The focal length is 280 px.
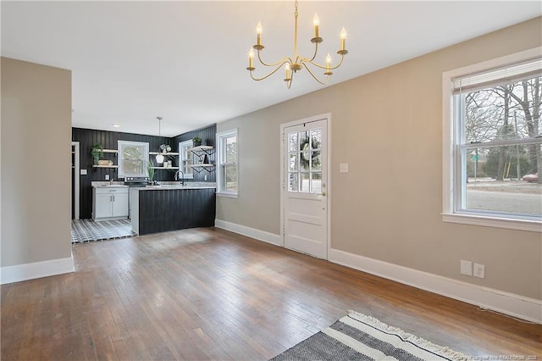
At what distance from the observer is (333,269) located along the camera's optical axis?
3.54m

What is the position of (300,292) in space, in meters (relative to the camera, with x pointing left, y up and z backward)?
(-0.30, -1.14, -2.82)

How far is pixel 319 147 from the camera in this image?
407 cm

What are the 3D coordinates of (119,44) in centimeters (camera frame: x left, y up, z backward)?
(148, 133, -272)

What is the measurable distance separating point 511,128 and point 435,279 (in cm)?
158

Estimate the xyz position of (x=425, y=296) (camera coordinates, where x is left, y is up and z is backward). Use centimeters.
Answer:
(-152, -114, -273)

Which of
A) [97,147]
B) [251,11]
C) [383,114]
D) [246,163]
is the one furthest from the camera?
[97,147]

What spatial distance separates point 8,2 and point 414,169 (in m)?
3.84

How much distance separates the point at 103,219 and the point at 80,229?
125cm

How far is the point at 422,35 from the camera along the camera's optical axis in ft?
8.30

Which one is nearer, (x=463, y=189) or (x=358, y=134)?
(x=463, y=189)

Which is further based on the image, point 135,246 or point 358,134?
point 135,246

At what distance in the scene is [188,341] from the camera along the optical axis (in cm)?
198

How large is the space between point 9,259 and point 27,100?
5.86ft

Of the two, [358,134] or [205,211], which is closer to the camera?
[358,134]

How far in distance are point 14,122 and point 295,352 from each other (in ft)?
12.2

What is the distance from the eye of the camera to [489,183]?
2.59m

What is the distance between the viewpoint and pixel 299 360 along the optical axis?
178 cm

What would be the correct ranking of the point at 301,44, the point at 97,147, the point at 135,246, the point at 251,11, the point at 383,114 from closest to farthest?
1. the point at 251,11
2. the point at 301,44
3. the point at 383,114
4. the point at 135,246
5. the point at 97,147

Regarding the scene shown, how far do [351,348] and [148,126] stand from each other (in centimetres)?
682

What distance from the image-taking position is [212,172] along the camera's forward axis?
6.70 meters

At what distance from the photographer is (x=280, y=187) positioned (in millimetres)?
4727

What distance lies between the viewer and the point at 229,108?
5.13m
